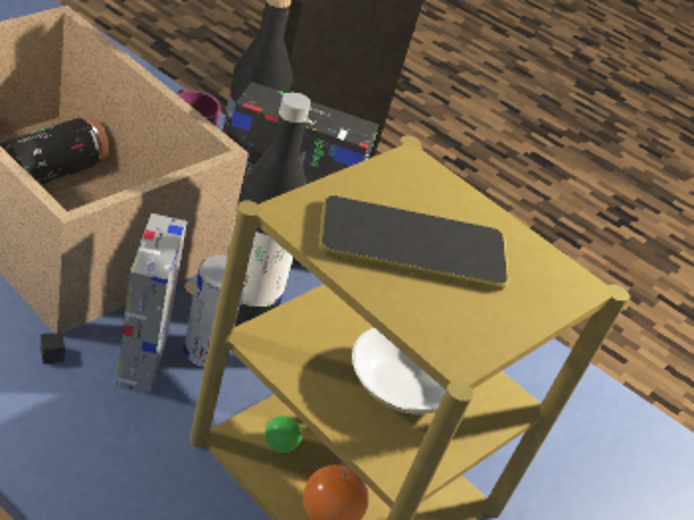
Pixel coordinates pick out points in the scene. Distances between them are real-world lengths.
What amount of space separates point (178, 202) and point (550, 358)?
50.7cm

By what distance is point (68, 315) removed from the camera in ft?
3.787

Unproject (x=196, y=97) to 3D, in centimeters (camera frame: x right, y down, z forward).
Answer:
(-21.3, -23.0, 146.6)

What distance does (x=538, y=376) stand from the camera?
1304mm

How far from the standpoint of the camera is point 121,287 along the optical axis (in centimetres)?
119.8

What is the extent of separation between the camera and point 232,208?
4.162 feet

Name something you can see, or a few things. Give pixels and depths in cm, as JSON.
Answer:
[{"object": "jar", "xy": [60, 149], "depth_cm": 132.6}, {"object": "phone", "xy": [414, 242], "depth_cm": 89.9}, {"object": "box", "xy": [151, 301], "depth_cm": 104.2}, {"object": "ball", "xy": [283, 433], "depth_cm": 107.6}]

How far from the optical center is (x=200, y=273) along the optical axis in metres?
1.105

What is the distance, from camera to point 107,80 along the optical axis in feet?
4.448

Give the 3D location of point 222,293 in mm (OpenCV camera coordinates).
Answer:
(-115, 31, 952)

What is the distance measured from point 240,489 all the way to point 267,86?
0.518 m

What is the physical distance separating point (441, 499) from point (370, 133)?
0.434 meters

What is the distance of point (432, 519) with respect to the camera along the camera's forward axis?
1085 mm

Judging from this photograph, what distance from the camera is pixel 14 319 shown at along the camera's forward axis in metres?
1.166
